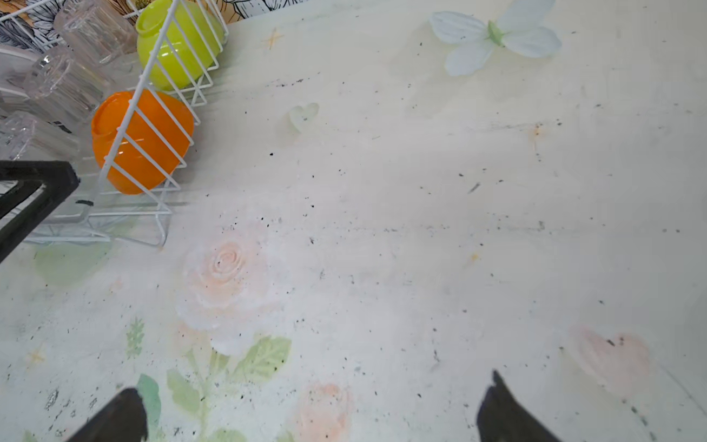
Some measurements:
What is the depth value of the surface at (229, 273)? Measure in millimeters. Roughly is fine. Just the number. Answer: 324
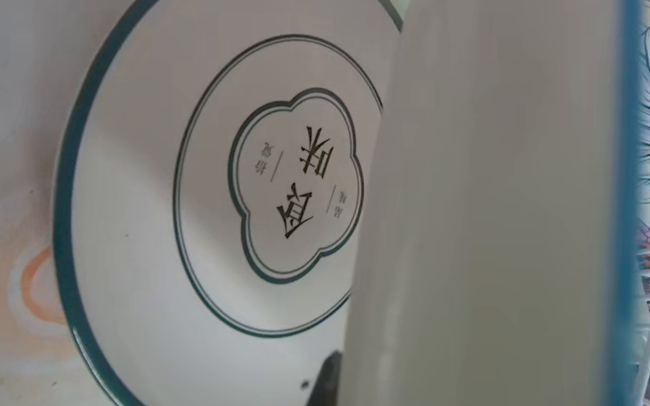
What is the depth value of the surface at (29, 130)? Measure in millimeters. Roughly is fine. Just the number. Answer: 148
